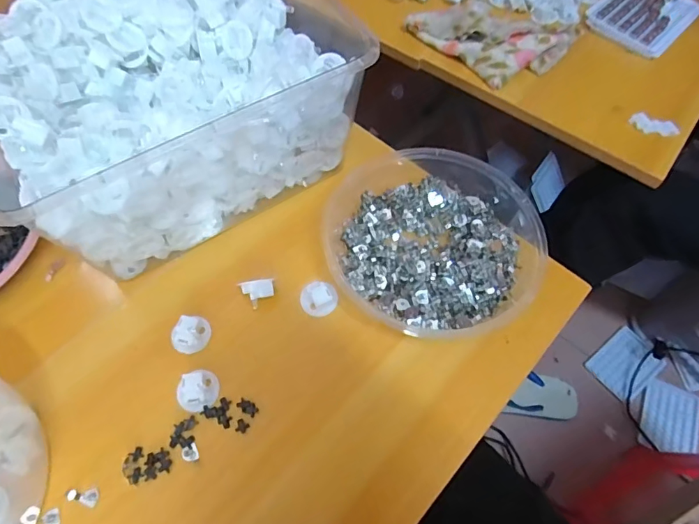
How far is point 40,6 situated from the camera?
415mm

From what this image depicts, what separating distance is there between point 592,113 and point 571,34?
10.8 centimetres

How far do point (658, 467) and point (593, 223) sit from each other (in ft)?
1.61

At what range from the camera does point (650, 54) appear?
1.793ft

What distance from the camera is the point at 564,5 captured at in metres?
0.59

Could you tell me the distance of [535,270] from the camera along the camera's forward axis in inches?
15.14

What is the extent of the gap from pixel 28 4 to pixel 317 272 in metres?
0.36

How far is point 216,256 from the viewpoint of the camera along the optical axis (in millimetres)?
434

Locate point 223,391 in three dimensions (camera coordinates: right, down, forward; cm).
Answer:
(-10.1, 10.4, 37.1)

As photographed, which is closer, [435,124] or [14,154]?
[14,154]

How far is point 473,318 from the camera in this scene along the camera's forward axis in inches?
15.04

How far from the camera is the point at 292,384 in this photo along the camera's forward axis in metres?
0.38

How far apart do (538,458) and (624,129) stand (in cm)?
63.9

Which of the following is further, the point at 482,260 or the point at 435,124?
the point at 435,124

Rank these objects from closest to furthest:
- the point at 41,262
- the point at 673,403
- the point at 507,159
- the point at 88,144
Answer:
the point at 88,144 < the point at 41,262 < the point at 673,403 < the point at 507,159

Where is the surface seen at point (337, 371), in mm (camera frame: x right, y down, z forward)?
(-10, 90, 379)

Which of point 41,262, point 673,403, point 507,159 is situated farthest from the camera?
point 507,159

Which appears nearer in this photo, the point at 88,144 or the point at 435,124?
the point at 88,144

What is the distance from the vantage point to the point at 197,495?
339 mm

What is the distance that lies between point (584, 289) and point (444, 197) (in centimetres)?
15.2

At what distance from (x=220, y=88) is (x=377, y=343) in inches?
10.57

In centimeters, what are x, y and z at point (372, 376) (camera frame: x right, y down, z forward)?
(1.9, 9.3, 37.5)

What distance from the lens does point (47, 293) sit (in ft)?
1.35
